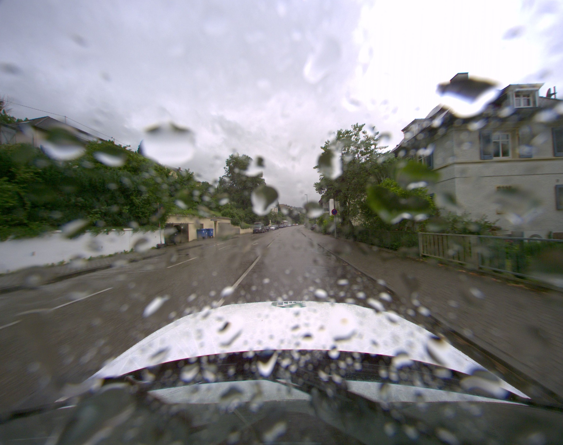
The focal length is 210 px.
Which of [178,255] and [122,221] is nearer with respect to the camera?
[178,255]

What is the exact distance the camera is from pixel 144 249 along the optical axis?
15.4 metres

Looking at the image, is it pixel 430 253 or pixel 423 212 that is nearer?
pixel 430 253

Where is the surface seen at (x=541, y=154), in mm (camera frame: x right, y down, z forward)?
(13148, -3404, 10822)

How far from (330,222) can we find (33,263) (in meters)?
24.9

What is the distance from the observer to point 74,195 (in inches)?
424

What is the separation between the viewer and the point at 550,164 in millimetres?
10807

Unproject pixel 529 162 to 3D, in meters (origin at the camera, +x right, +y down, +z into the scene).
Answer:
(12.56, -2.96, 10.84)

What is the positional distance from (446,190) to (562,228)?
576 centimetres

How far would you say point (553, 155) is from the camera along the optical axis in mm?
10768

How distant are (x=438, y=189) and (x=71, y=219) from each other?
1967 centimetres

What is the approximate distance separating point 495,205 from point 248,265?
1274cm

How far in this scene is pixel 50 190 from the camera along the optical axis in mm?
9788

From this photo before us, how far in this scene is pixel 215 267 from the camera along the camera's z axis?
7.82 metres

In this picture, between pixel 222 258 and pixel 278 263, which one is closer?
pixel 278 263

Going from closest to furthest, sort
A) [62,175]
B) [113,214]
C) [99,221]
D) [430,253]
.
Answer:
[430,253] < [62,175] < [99,221] < [113,214]

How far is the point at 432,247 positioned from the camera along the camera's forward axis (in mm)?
7179

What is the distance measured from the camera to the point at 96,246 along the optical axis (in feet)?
38.2

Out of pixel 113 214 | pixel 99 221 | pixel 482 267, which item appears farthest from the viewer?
pixel 113 214

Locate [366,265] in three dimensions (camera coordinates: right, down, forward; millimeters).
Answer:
(2813, 1513, 7304)

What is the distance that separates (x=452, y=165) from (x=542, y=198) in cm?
473

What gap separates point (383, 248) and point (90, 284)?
15.3m

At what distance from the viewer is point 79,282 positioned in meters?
10.6
